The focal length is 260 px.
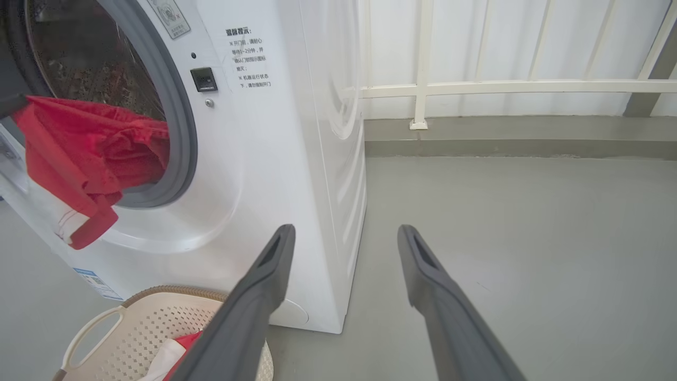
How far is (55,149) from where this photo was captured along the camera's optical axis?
22.6cm

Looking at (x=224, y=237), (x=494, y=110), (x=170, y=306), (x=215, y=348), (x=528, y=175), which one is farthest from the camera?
(x=494, y=110)

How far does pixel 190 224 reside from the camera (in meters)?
0.391

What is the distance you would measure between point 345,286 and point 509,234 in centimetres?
46.0

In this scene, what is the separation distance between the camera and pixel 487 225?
2.232 feet

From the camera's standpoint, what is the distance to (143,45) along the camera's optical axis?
0.242 metres

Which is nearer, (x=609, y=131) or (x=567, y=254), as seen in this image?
(x=567, y=254)

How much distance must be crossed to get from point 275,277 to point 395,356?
0.471m

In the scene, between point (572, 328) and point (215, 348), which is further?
point (572, 328)

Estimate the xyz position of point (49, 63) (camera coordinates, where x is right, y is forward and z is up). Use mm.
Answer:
(-457, 387, 201)

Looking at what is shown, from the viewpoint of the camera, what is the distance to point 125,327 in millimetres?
436

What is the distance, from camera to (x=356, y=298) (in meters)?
0.549

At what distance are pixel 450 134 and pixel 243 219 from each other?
918mm

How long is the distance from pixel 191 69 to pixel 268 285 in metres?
0.255

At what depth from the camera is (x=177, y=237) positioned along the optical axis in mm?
414

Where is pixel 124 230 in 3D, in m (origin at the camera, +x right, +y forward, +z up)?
(-0.366, 0.440, -0.072)

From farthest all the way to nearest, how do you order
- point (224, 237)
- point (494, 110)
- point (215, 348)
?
point (494, 110) > point (224, 237) > point (215, 348)

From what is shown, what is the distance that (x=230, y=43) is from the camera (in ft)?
0.690

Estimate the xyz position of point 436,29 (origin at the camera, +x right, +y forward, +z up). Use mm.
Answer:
(367, 935, 584)

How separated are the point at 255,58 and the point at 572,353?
0.631 meters

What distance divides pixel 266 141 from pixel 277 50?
3.34 inches

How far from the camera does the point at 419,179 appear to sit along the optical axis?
2.914 feet

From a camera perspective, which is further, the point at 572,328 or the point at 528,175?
the point at 528,175
